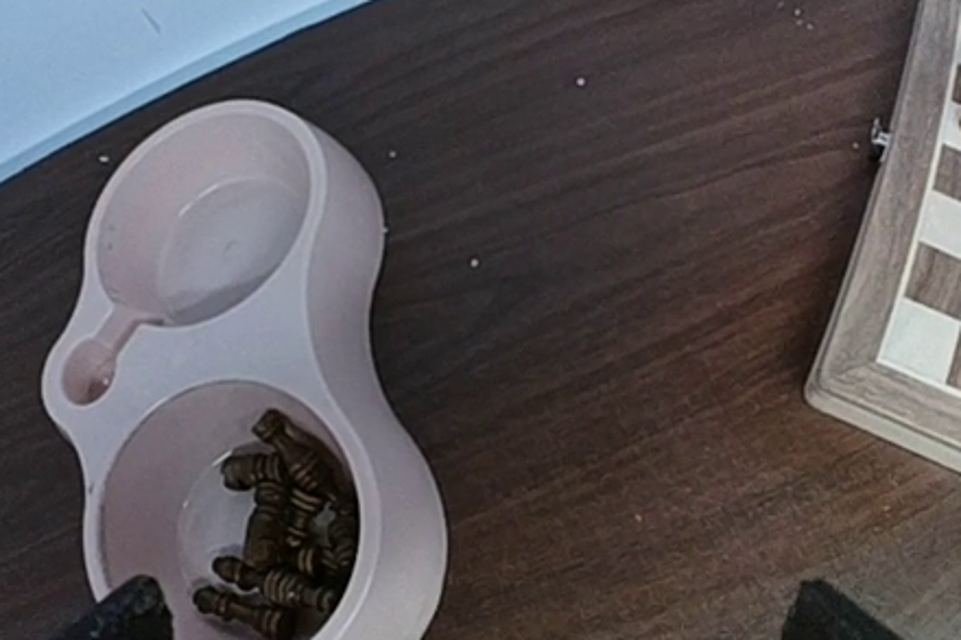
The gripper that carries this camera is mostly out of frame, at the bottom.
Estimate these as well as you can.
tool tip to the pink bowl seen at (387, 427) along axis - 0.18 m
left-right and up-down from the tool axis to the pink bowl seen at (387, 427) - left 0.04 m / down 0.11 m
